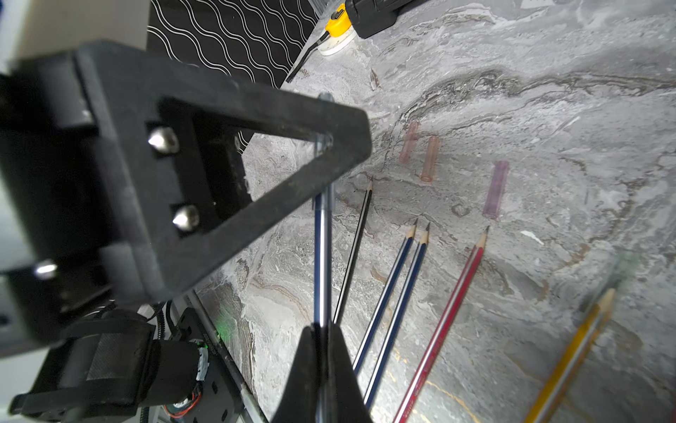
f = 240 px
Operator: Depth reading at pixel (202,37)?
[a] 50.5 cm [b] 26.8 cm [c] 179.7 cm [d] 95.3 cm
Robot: a
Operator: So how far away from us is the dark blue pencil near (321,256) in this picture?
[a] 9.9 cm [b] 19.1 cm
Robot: a
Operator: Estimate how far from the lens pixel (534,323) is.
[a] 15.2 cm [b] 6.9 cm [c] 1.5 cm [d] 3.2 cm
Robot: a
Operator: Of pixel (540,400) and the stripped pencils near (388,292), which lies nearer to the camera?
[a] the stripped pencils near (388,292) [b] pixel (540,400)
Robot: b
